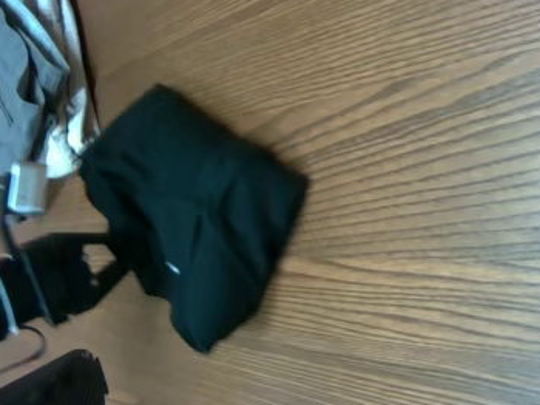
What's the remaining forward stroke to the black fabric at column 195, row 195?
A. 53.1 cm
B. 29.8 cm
B
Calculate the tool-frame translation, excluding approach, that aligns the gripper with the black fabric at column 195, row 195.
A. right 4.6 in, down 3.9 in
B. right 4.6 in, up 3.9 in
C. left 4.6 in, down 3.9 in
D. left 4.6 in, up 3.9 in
C
